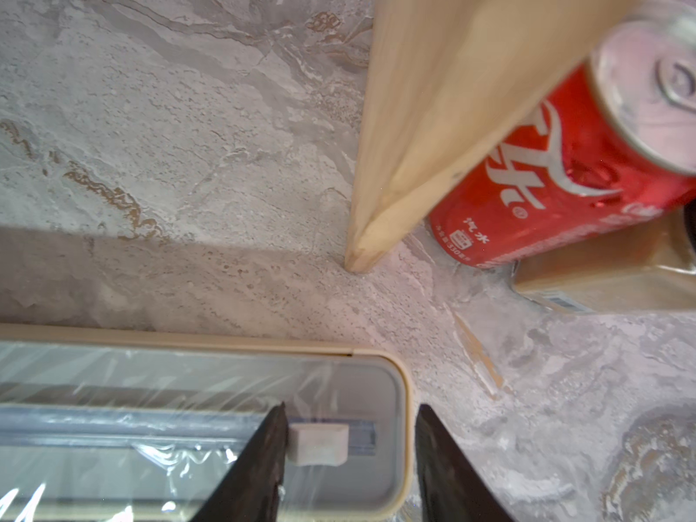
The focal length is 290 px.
Measured from the camera, the farther of the bottle at pixel (608, 276) and the spot at (364, 27) is the spot at (364, 27).
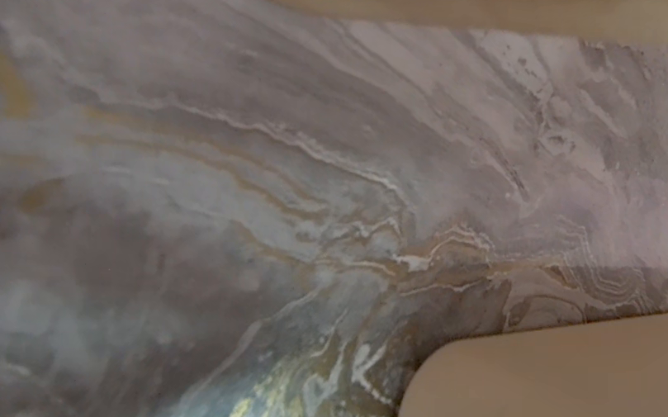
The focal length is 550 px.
Measured from the camera, the farther of the spot at (460, 215) and the spot at (337, 107) is the spot at (460, 215).
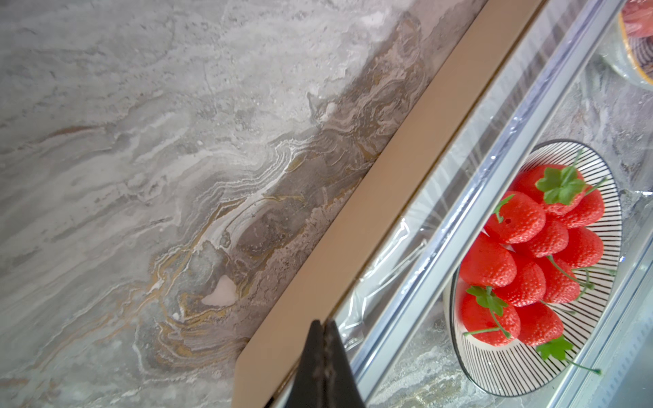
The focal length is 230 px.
Measured from the camera, the farther of the spot at (329, 56) and the spot at (164, 35) is the spot at (329, 56).
